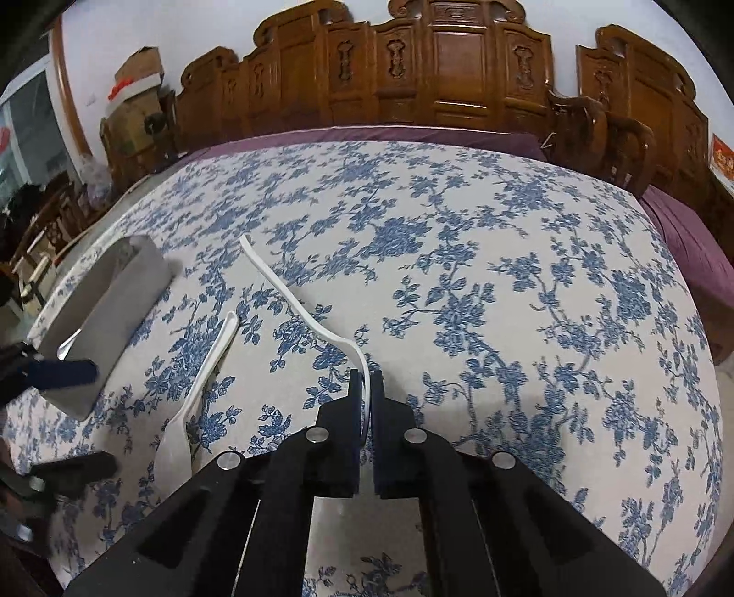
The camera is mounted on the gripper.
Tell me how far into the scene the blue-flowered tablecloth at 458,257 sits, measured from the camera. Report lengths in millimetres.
The depth is 221 mm.
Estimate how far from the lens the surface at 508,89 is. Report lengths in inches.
Close to 26.7 in.
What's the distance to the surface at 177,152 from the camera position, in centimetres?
Around 142.5 cm.
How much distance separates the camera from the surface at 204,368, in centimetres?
I'd say 17.2 cm.
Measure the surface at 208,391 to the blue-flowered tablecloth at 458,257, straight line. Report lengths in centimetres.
Around 21.7 cm, point to point.
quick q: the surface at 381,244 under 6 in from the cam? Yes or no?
No.
